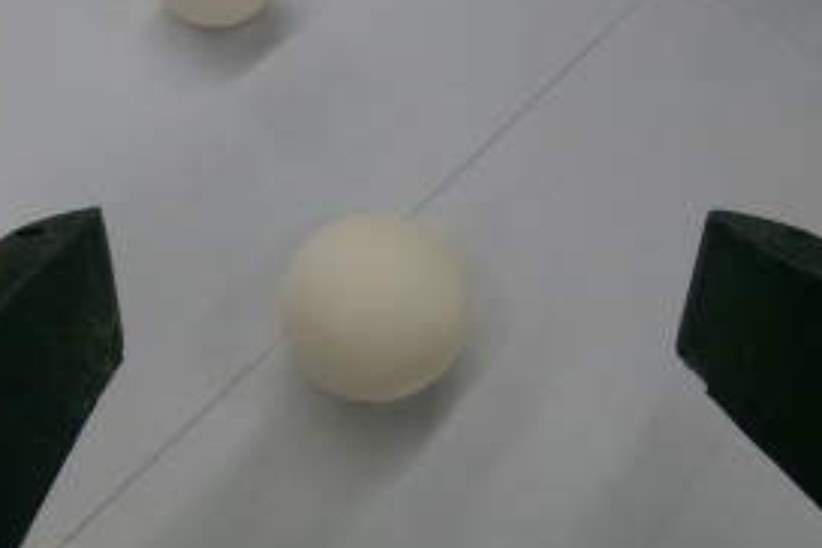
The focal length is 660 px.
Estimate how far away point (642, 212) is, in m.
0.180
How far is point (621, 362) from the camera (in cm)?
15.9
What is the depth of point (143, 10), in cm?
20.6
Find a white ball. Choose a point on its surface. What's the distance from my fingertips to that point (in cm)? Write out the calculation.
Where the fingertips would meet: pixel (386, 269), depth ≈ 10.8 cm
White ball: pixel (374, 284), depth ≈ 12.4 cm
Ahead = object depth − fingertip depth = 12.4 − 10.8 = 1.6 cm
Right of the fingertips ≈ -0.2 cm
Down from the fingertips ≈ 0.2 cm
Straight-line distance = √(ahead² + right² + down²) = √(1.6² + (-0.2)² + 0.2²) = 1.6 cm
